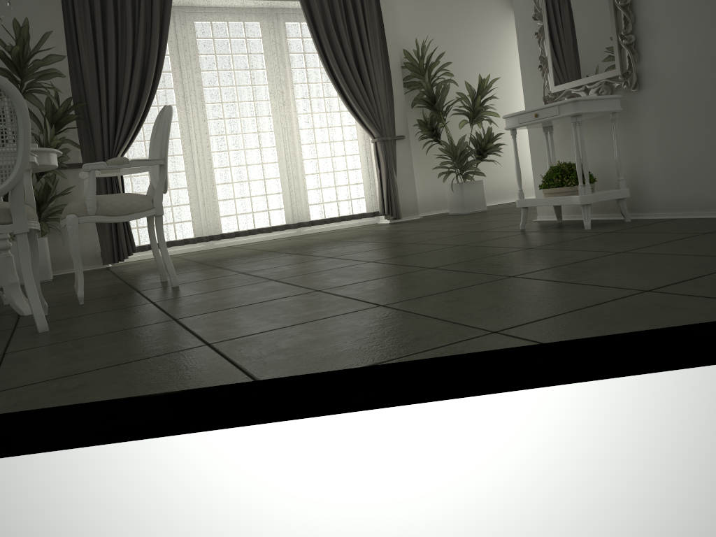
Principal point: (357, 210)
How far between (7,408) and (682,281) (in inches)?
76.2

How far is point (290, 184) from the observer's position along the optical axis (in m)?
6.40

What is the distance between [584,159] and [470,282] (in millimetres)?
1748

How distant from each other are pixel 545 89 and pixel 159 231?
9.55 feet

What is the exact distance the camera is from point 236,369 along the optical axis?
1.57m

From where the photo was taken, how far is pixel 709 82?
11.5 feet

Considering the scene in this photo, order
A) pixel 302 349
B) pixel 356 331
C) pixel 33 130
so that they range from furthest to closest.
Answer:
pixel 33 130
pixel 356 331
pixel 302 349

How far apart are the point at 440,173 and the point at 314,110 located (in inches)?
62.5

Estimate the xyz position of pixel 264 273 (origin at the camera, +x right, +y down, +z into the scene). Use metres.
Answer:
(-0.54, 0.37, 3.59)

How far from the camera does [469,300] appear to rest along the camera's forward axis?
207 cm

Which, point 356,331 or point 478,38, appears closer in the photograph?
point 356,331

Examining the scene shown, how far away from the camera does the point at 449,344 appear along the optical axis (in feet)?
5.09

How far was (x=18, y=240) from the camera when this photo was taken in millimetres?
2510

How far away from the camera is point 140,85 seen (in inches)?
225

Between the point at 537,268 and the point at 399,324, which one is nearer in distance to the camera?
the point at 399,324

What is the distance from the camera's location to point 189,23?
6.01 metres

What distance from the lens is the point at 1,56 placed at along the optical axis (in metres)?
4.63

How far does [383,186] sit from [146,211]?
11.7 ft

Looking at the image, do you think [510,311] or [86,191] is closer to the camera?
[510,311]

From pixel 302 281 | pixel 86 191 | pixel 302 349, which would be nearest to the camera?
pixel 302 349

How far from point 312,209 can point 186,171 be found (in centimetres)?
138

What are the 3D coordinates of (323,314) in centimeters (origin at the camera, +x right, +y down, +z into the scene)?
(-12, 36, 215)

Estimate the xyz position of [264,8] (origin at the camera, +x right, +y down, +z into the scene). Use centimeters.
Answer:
(-97, -209, 639)
